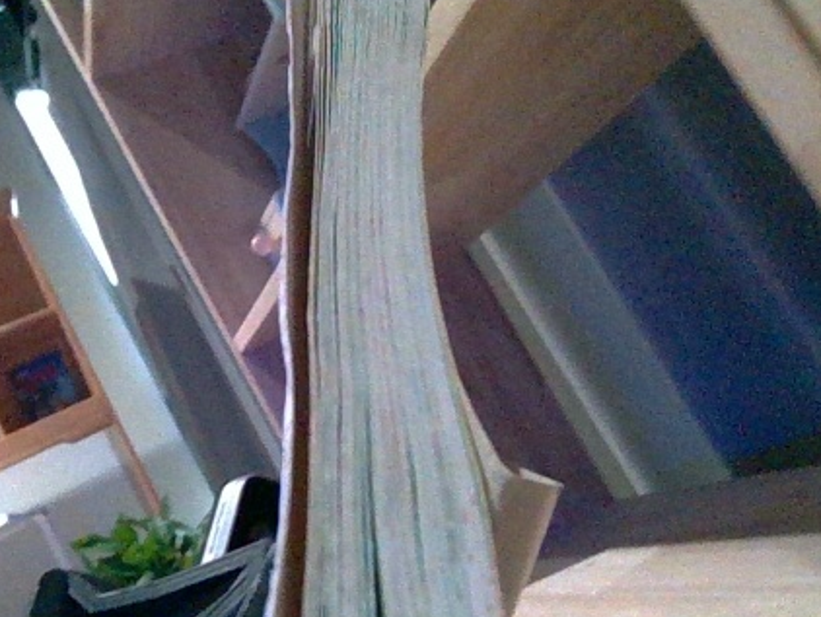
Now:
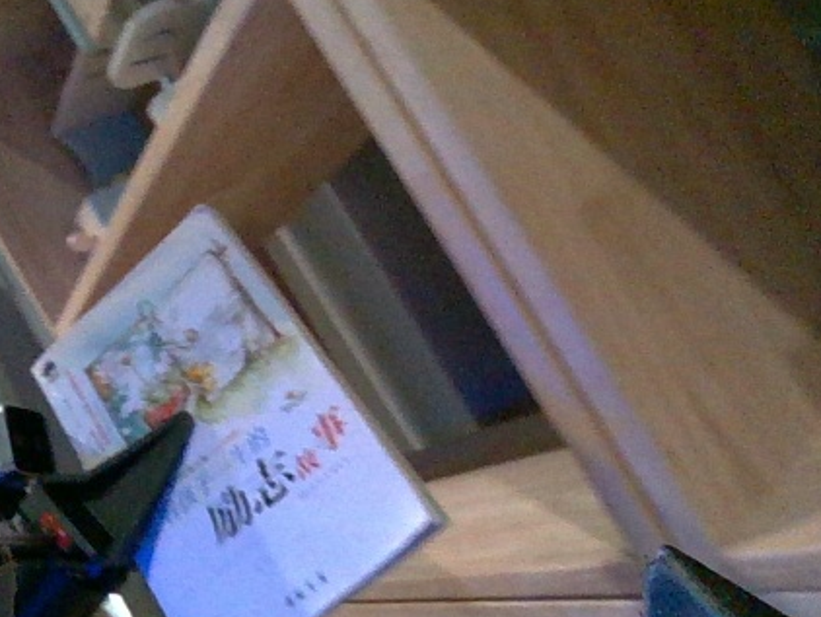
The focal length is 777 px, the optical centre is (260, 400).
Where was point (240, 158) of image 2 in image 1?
[468, 141]
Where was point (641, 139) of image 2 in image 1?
out of view
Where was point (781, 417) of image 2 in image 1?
out of view
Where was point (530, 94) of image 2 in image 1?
out of view
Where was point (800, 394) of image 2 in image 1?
out of view
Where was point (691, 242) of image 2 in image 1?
out of view
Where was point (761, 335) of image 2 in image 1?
out of view
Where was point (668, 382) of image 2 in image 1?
out of view
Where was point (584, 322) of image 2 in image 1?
out of view
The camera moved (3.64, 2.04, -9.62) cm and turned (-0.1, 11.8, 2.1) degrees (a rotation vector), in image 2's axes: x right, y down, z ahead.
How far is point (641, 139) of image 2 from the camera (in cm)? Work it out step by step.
Match in image 1: out of view, so can't triangulate
Estimated depth: about 37.0 cm
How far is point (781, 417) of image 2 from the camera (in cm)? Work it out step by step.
Match in image 1: out of view, so can't triangulate
Estimated depth: about 35.9 cm
